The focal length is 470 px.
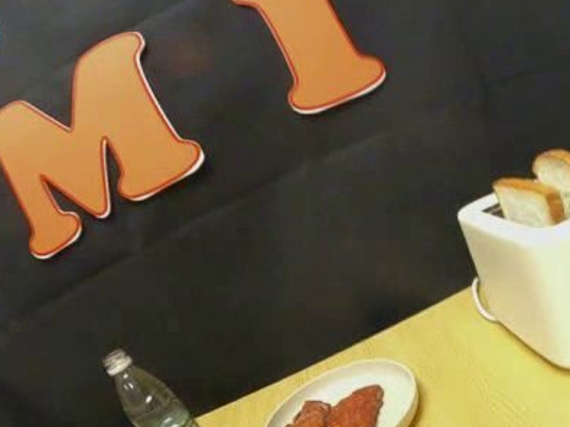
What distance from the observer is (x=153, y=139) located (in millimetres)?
713

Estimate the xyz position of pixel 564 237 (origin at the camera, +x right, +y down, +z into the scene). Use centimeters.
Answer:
(21.7, 1.5, 31.5)

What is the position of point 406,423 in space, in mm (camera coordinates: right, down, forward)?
(113, 227, 391)

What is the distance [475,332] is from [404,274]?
0.214 meters

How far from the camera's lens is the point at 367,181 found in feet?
2.335

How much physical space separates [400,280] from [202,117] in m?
0.433

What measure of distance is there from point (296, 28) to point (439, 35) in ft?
0.744

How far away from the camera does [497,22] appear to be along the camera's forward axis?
662mm

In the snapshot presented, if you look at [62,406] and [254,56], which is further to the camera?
[62,406]

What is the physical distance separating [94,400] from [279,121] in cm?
67.8

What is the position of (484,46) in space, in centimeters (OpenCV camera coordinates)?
(31.0, -32.5, 67.1)

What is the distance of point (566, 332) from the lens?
1.074 ft

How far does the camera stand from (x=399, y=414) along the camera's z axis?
42.3 centimetres

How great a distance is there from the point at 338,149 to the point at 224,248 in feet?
0.823

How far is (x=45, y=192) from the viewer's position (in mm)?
728

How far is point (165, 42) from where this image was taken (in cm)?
69.5

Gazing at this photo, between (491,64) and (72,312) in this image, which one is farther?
(72,312)

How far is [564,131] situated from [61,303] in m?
0.945

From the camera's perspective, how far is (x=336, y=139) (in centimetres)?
70.7

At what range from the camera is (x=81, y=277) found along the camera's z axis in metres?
0.752
